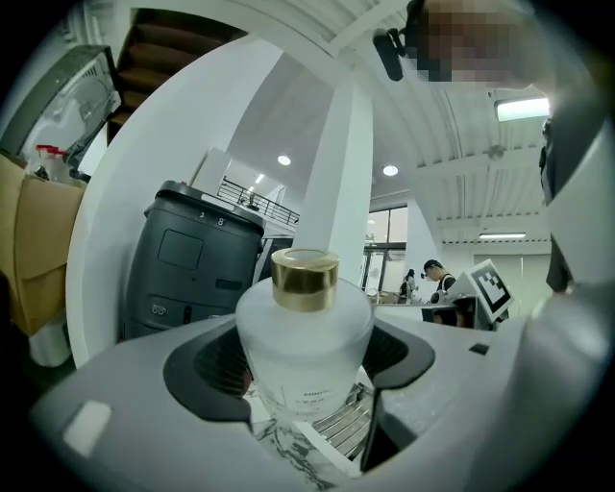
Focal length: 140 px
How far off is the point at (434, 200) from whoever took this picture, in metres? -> I'd say 2.145 metres.
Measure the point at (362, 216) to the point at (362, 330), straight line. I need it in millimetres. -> Roughly 567 millimetres in a straight line.
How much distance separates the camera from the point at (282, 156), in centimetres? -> 475.2 centimetres from the camera.
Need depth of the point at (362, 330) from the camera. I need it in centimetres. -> Its depth is about 7.7 centimetres.
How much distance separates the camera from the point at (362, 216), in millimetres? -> About 581 millimetres.
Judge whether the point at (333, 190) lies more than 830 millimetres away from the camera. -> nope
